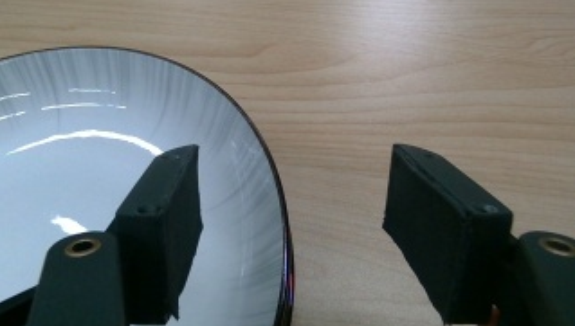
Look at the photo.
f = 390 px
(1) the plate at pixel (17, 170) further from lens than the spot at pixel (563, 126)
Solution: No.
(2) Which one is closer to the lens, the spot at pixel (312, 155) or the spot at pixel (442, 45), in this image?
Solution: spot at pixel (312, 155)
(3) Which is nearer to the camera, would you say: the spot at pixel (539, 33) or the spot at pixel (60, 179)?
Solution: spot at pixel (60, 179)
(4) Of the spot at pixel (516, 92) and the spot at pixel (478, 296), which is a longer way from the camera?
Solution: spot at pixel (516, 92)
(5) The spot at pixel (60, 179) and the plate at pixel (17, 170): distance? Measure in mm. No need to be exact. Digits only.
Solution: 20
